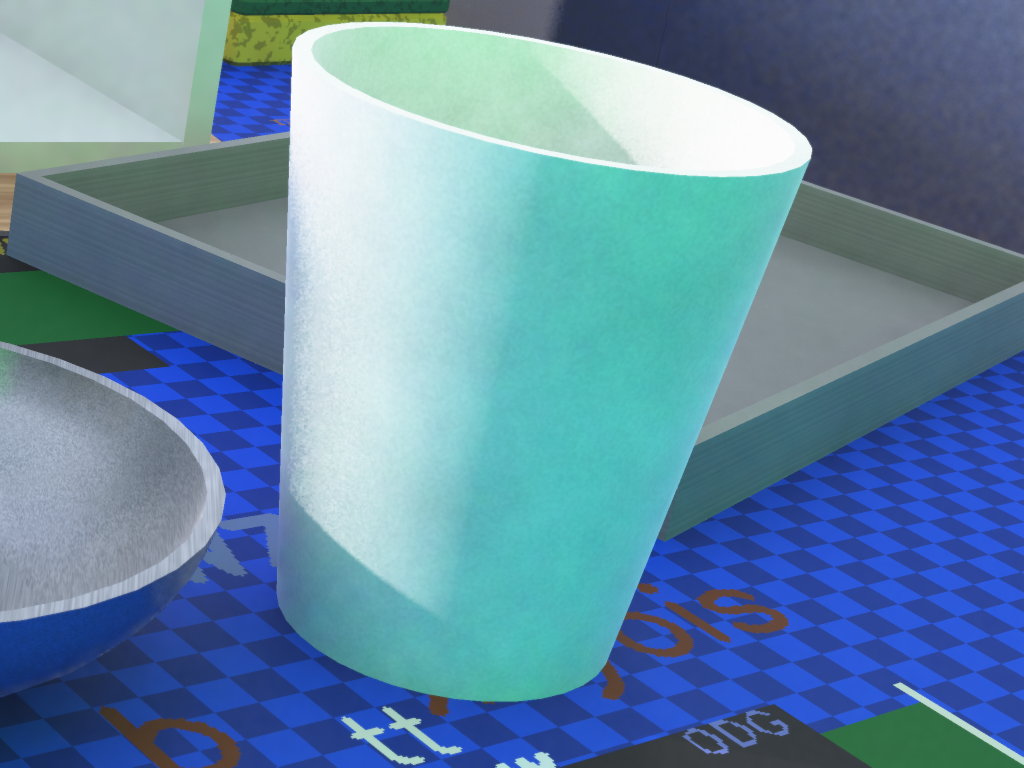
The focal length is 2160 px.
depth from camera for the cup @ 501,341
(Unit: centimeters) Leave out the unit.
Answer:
33.5
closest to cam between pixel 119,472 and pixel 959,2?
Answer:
pixel 119,472
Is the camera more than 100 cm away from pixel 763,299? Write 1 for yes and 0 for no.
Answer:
0
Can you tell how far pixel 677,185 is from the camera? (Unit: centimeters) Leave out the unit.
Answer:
32.6
